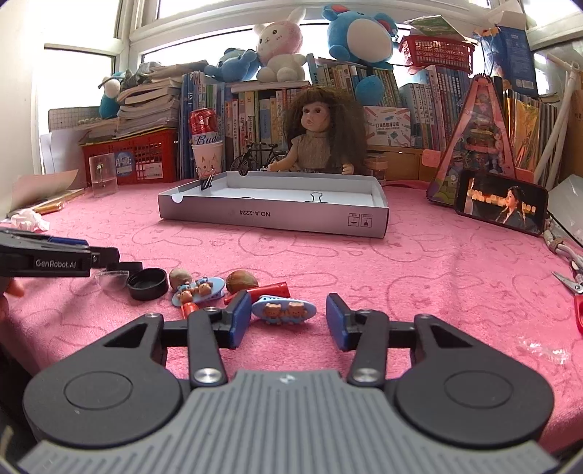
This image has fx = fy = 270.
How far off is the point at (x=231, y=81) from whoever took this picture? That's 0.666m.
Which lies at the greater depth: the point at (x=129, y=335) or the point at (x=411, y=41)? The point at (x=411, y=41) is further away.
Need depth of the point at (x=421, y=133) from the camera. Approximately 0.578m.
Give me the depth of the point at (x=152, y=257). Roughly 0.247m.
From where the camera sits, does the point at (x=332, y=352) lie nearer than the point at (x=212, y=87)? yes
